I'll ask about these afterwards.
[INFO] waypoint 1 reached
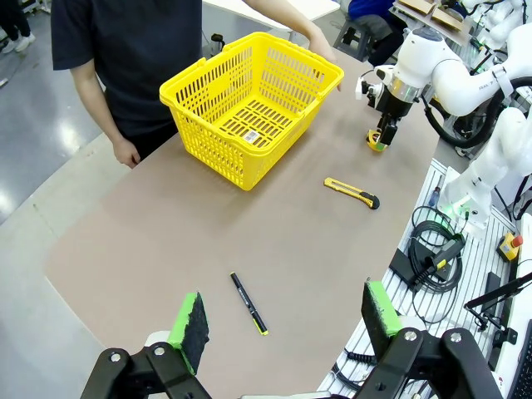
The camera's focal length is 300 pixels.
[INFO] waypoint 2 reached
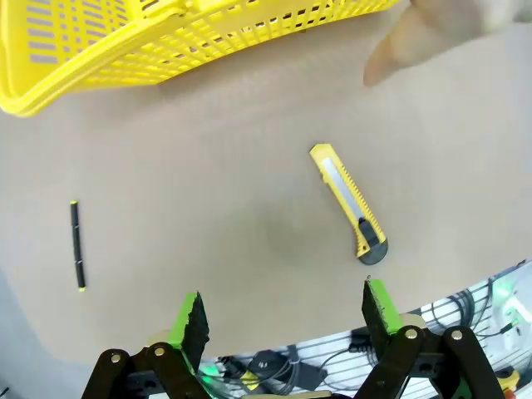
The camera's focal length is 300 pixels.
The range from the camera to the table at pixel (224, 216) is 33.1 cm.
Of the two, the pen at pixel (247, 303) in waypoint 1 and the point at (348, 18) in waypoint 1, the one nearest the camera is the pen at pixel (247, 303) in waypoint 1.
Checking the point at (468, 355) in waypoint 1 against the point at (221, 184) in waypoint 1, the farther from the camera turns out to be the point at (221, 184) in waypoint 1.
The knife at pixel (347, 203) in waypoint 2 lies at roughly 30.9 cm from the camera.
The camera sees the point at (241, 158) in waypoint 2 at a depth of 31.5 cm.
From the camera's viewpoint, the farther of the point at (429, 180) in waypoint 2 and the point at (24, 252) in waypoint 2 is the point at (24, 252) in waypoint 2.
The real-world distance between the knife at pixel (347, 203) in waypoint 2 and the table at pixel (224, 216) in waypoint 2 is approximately 13.3 cm.
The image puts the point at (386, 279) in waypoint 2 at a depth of 33.0 cm.
